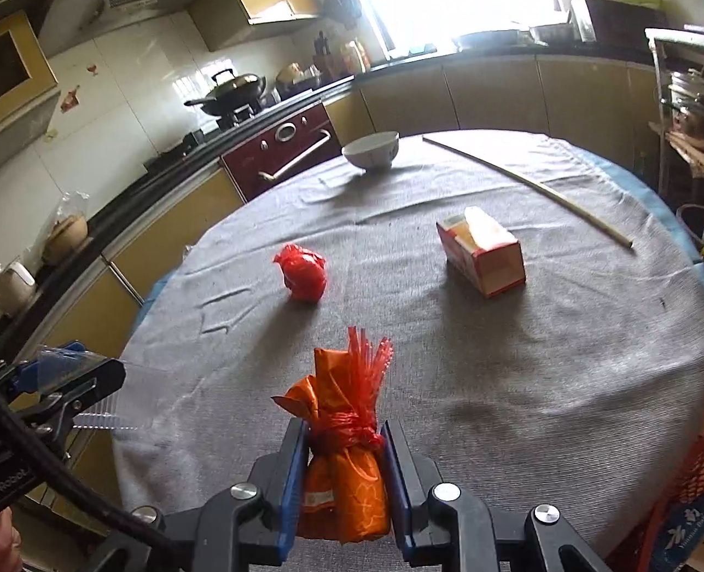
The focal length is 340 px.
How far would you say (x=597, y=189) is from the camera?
35.8cm

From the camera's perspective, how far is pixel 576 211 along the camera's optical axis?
0.340 meters

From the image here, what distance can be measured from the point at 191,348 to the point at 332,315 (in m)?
0.199

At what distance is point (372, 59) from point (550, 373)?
7.258 feet

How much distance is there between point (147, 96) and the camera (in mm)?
1113

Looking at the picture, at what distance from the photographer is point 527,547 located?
5.3 cm

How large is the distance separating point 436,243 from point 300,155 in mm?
873

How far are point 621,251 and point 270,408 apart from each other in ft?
1.251

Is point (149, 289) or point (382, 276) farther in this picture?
point (149, 289)

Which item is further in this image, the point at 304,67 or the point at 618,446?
the point at 304,67

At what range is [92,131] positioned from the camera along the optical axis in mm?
922

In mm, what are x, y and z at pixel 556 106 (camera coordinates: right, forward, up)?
(874, 1108, 817)

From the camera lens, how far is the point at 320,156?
121.1cm

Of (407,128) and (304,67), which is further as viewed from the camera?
(304,67)

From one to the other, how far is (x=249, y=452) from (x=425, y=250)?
276 mm

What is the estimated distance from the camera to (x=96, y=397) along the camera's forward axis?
0.126 m

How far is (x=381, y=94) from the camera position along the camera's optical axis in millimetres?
1462

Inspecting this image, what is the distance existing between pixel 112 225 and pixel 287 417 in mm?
642

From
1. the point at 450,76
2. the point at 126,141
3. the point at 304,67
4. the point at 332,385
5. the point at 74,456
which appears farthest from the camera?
the point at 304,67

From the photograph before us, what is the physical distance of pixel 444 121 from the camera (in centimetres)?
141.5

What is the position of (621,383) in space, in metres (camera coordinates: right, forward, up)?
(0.187, 0.169, -0.057)

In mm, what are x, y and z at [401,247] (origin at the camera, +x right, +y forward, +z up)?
(59, 395, 47)

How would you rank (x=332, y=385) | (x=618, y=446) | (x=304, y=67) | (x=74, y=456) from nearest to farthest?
(x=332, y=385) → (x=618, y=446) → (x=74, y=456) → (x=304, y=67)
